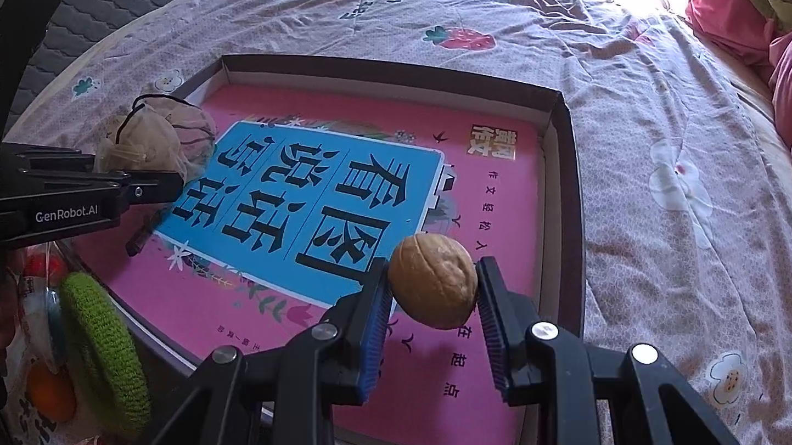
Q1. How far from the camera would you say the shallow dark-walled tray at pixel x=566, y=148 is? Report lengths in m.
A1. 0.185 m

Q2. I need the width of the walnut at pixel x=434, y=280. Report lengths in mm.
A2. 28 mm

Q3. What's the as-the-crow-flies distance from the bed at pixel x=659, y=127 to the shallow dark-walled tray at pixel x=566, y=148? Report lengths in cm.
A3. 14.3 cm

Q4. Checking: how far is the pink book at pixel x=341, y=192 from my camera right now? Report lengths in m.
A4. 0.183 m

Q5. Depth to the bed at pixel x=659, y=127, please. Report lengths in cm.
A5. 25.0 cm

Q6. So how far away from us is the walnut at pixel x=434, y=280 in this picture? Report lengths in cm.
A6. 10.0 cm

